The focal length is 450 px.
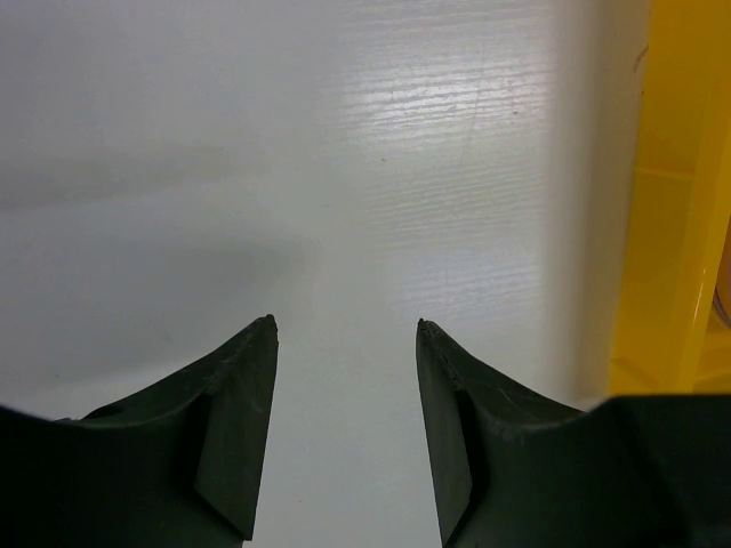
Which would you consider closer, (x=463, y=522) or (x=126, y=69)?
(x=463, y=522)

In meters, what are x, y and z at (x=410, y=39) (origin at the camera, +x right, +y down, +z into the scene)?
(0.018, -0.106, 0.200)

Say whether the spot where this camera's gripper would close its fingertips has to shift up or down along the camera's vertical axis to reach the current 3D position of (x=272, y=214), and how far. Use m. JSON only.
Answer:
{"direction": "up", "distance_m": 0.047}

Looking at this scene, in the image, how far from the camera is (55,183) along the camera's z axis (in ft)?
0.62

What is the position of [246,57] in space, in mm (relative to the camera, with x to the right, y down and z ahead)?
(-52, -92, 188)

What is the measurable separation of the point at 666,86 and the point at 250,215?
0.692ft

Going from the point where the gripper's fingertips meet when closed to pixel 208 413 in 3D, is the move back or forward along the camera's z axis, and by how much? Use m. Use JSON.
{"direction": "back", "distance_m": 0.067}

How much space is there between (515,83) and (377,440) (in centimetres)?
21.7

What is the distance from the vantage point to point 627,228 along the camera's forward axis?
0.870 ft

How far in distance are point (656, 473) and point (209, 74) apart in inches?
8.02

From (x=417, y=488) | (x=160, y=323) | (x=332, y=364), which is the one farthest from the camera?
(x=417, y=488)

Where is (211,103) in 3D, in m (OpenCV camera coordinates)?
(-0.068, -0.074, 0.191)

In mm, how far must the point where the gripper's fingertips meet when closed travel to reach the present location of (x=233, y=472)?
61

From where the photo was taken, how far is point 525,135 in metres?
0.23

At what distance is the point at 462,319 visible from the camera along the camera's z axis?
0.26 meters

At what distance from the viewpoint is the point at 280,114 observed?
0.20 meters

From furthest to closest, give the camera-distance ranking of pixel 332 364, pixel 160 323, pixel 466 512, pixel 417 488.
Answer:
pixel 417 488, pixel 332 364, pixel 160 323, pixel 466 512

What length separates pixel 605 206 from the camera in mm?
256

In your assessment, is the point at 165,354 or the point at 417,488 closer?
the point at 165,354

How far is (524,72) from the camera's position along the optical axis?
0.22 m

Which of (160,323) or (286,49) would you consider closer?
(286,49)

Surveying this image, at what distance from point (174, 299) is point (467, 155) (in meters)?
0.16

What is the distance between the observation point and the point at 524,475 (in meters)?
0.06

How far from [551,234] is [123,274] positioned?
225 mm

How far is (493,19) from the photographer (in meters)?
0.20

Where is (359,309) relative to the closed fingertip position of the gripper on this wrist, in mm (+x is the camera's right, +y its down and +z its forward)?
(1, 1, 95)

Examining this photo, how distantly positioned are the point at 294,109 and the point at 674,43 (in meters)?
0.18
